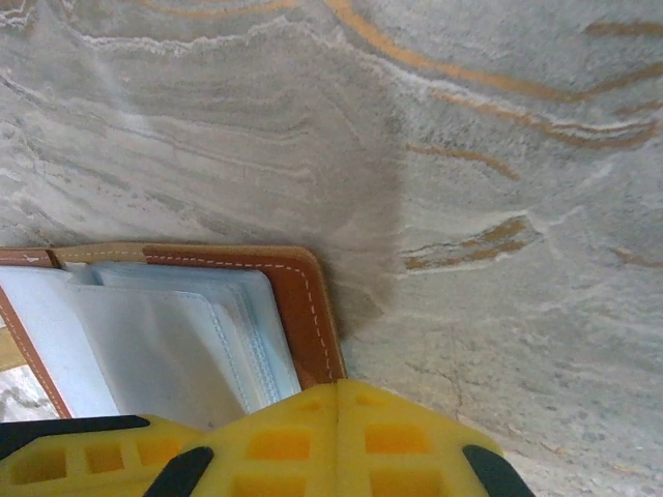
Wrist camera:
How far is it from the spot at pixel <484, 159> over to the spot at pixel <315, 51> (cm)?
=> I'd say 3.4 centimetres.
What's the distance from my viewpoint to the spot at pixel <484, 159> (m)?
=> Around 0.064 metres.
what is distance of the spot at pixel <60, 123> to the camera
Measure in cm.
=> Estimated at 11.2 centimetres.
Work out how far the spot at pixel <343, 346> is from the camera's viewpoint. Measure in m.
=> The spot at pixel <343, 346> sits about 0.096 metres away.
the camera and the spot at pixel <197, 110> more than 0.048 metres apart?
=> yep
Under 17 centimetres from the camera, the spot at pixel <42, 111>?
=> yep
